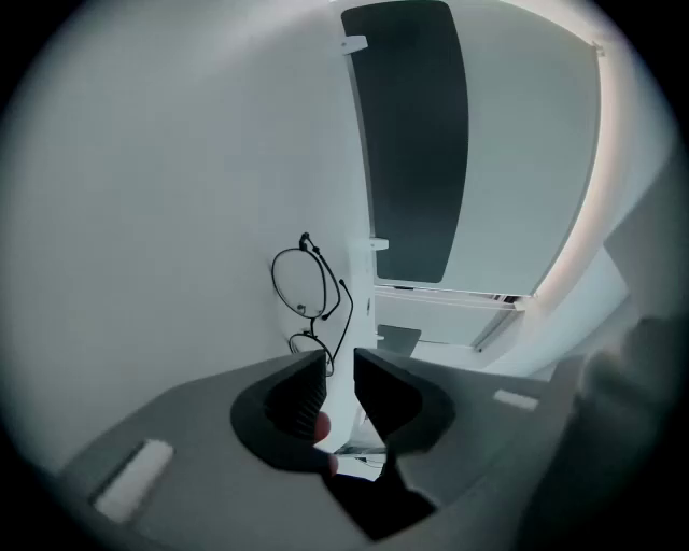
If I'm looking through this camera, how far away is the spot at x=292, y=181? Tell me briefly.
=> The distance between the lens and the spot at x=292, y=181 is 12.4 centimetres.
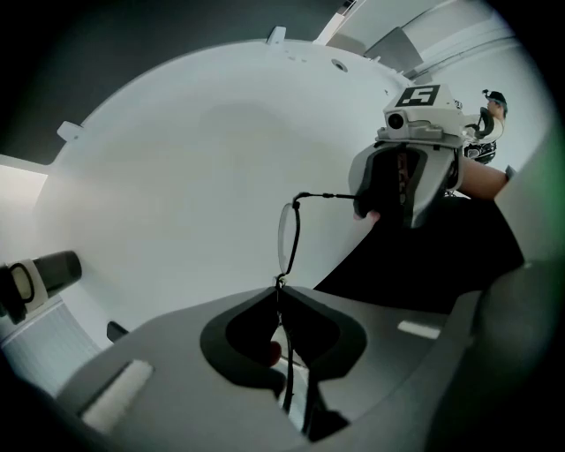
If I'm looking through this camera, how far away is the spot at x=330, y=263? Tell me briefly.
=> The distance between the lens and the spot at x=330, y=263 is 26.9 centimetres.
